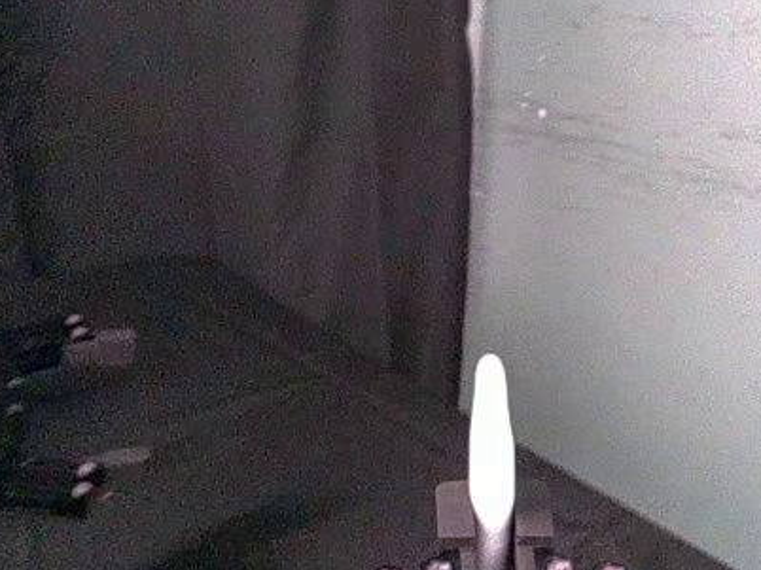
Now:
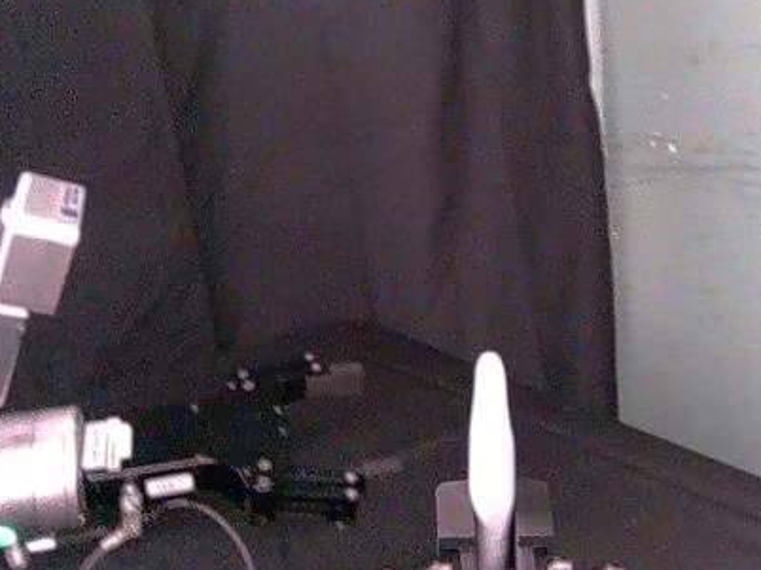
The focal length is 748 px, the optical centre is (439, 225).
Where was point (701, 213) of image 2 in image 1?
[561, 183]
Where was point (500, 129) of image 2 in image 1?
[367, 70]
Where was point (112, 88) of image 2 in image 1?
out of view
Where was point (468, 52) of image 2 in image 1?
out of view
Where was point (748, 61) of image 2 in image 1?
[625, 33]
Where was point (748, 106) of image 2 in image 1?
[619, 81]
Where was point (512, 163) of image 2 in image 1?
[376, 108]
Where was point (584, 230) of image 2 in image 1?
[443, 187]
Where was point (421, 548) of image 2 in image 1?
[185, 531]
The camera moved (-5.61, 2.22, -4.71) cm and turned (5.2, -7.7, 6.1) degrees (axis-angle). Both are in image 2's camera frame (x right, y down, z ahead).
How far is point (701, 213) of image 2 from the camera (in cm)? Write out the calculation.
Match in image 1: (561, 183)
Lens distortion: small
Corrected for the turn = (561, 183) rotated by (-5.2, 7.7, -6.1) degrees = (665, 232)
Parallax in x = 665 - 701 = -36 px
Pixels from centre = 665 - 439 = 226 px
Depth = (focal length × move right - pixels from centre × move ahead) / parallax = (748 × (-5.61) - 226 × (-4.71)) / (-36) = (-4196.28 - (-1064.46)) / (-36) = -3131.82 / (-36) = 87.0 cm
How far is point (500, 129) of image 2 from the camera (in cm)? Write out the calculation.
Match in image 1: (367, 70)
Lens distortion: small
Corrected for the turn = (367, 70) rotated by (-5.2, 7.7, -6.1) degrees = (456, 143)
Parallax in x = 456 - 500 = -44 px
Pixels from centre = 456 - 439 = 17 px
Depth = (focal length × move right - pixels from centre × move ahead) / parallax = (748 × (-5.61) - 17 × (-4.71)) / (-44) = (-4196.28 - (-80.07)) / (-44) = -4116.21 / (-44) = 93.6 cm
